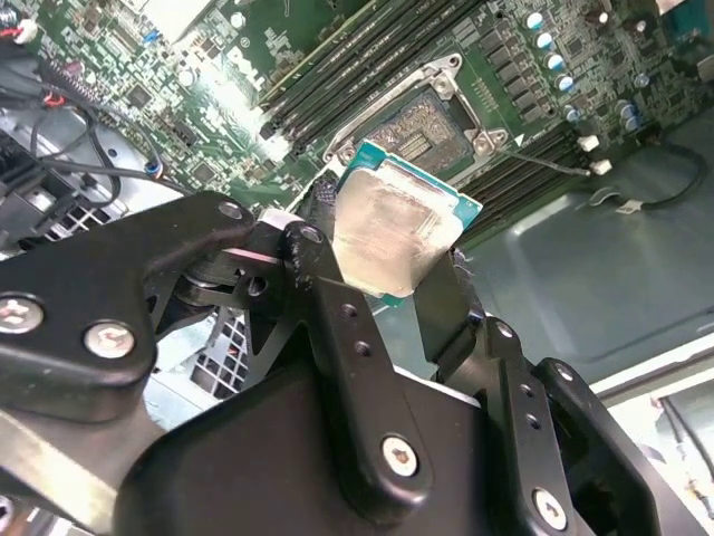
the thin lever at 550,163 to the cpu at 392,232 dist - 19.0 cm
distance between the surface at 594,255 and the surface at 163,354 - 27.1 cm
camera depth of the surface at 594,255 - 25.7 cm
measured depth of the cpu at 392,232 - 14.5 cm
